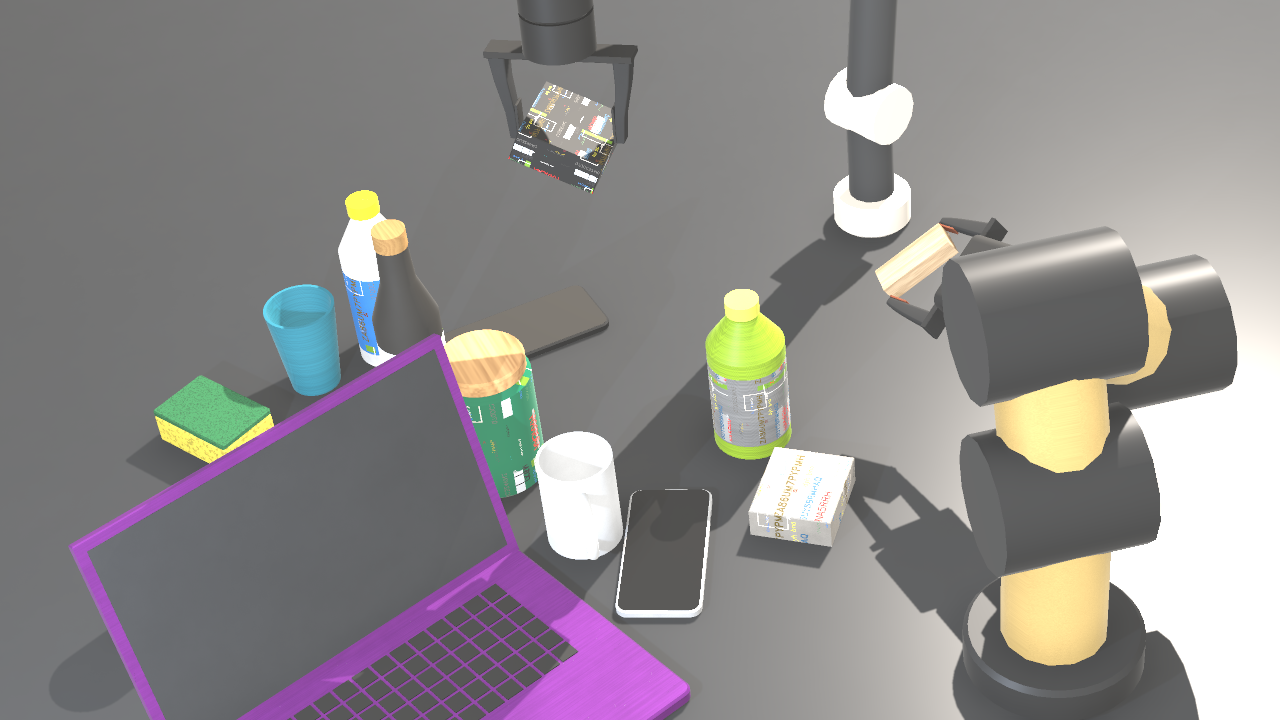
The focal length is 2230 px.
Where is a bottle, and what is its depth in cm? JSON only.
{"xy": [748, 380], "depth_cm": 193.1}
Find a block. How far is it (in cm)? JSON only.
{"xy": [916, 261], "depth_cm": 193.9}
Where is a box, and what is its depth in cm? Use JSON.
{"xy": [802, 496], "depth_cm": 190.4}
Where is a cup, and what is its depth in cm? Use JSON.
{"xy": [306, 337], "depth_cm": 206.4}
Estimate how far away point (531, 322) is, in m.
2.160
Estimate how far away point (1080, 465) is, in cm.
160.7
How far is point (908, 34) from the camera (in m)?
2.515
